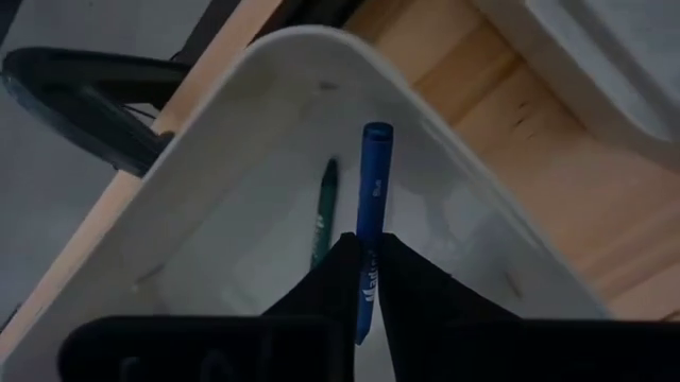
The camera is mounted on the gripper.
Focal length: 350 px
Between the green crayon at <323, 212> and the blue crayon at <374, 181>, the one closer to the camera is the blue crayon.
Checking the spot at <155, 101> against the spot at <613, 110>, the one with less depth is the spot at <613, 110>.
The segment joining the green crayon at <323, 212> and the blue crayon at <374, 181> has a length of 84 millimetres.
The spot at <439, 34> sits 145 millimetres from the camera.
